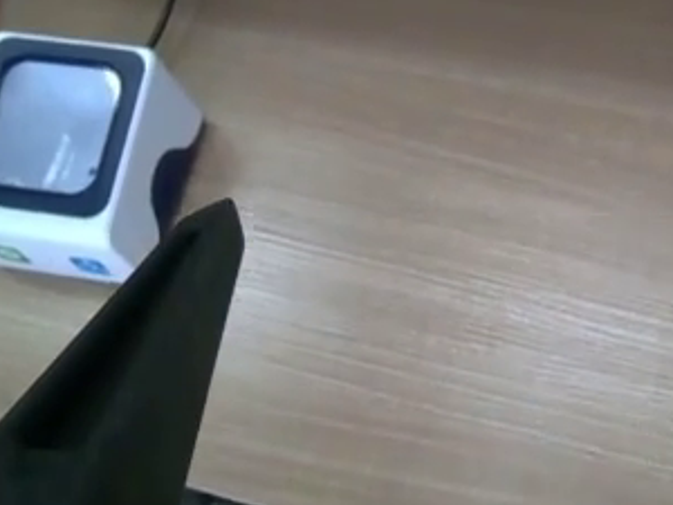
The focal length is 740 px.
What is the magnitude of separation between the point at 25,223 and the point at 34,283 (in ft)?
0.20

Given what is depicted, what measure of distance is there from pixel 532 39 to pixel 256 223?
0.20 metres

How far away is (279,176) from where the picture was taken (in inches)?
17.09

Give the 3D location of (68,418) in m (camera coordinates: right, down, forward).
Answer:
(-0.028, 0.018, 0.084)

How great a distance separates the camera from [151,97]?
396 mm

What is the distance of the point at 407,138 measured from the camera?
16.85 inches

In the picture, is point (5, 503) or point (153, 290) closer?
point (5, 503)

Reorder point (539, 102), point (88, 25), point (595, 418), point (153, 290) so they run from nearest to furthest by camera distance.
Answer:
point (153, 290), point (595, 418), point (539, 102), point (88, 25)

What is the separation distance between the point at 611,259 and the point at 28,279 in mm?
319

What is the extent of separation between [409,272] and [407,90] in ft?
0.38

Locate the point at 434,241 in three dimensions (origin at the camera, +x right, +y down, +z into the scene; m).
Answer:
(0.055, -0.006, 0.400)

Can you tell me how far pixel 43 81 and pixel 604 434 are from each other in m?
0.33

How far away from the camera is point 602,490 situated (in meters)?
0.34

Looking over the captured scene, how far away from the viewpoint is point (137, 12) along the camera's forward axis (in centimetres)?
50.2

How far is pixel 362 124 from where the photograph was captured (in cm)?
43.7

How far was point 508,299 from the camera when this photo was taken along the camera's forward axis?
1.247 ft

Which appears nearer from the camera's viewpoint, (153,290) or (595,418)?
(153,290)

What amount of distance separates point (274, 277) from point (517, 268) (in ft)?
0.43

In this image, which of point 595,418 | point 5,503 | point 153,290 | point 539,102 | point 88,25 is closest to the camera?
point 5,503

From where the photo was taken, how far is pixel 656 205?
1.257 feet

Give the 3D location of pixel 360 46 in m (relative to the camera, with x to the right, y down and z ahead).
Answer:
(0.017, -0.127, 0.460)

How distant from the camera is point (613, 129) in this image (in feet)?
1.33

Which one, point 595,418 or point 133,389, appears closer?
point 133,389
